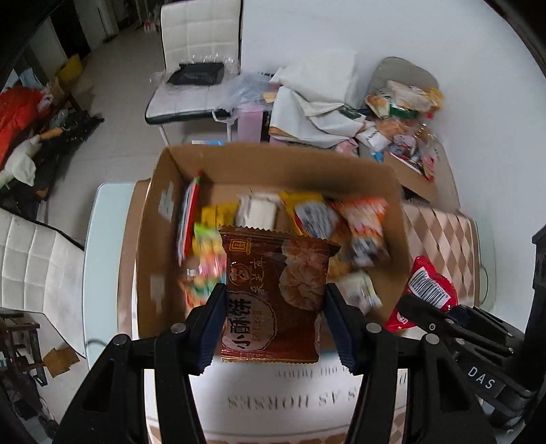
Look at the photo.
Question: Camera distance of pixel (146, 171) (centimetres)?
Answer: 104.4 cm.

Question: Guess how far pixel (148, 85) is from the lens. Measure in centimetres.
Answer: 121.6 cm.

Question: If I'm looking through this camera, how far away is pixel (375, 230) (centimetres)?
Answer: 28.1 cm.

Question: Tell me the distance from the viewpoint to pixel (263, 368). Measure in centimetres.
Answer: 28.4 cm.

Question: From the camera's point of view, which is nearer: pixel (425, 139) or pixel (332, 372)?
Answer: Pixel (332, 372).

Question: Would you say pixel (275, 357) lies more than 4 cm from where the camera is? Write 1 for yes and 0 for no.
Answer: 1

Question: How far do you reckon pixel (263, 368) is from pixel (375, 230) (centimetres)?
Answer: 27.5 cm.

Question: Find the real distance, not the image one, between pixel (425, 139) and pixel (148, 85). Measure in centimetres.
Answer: 200.7 cm.

